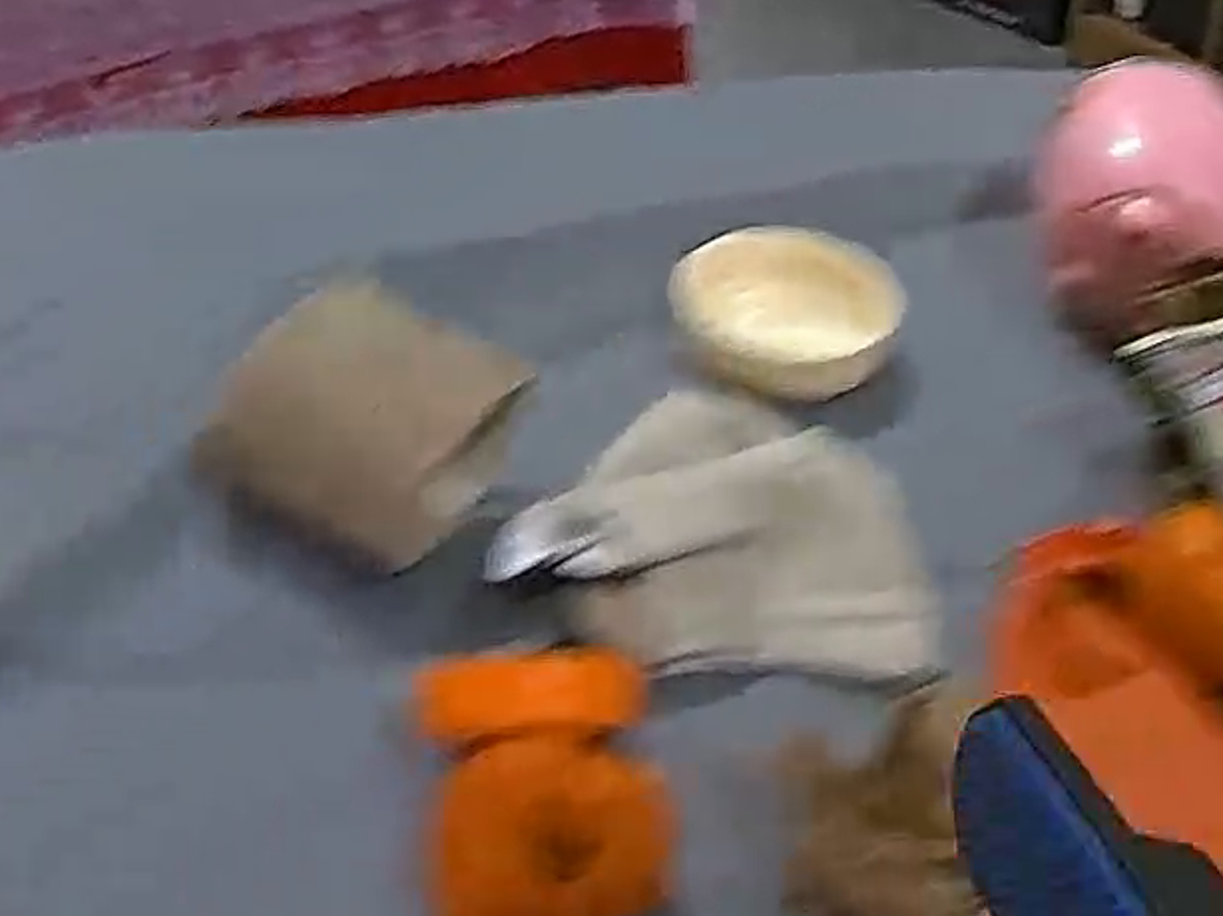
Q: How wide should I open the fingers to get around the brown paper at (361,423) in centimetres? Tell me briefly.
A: That'd be about 6.5 cm.
